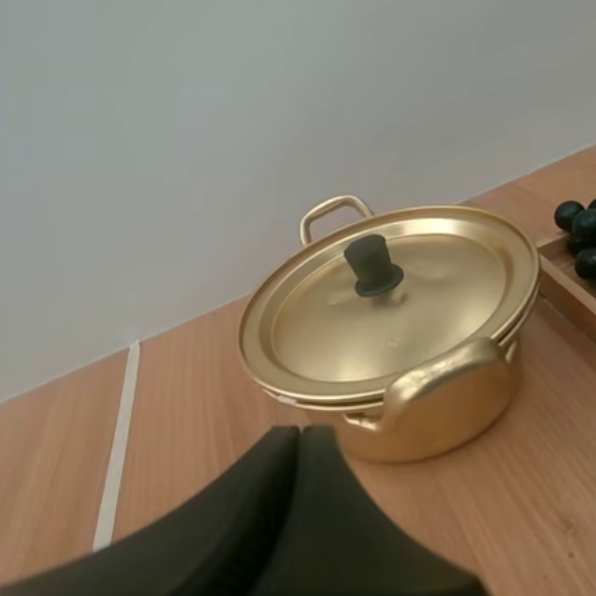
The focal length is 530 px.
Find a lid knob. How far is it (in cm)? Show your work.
Pixel: (369, 259)
Opposite edges: (365, 235), (382, 293)
Span in pixels = sqrt((382 - 365)^2 + (293 - 235)^2) = 60 px
True span ≈ 3.2 cm
Distance = focal length * true span / span in pixels = 530 * 3.2 / 60 = 28.3 cm
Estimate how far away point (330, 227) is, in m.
0.49
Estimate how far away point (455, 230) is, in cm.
32.6
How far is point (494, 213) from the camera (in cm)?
31.3
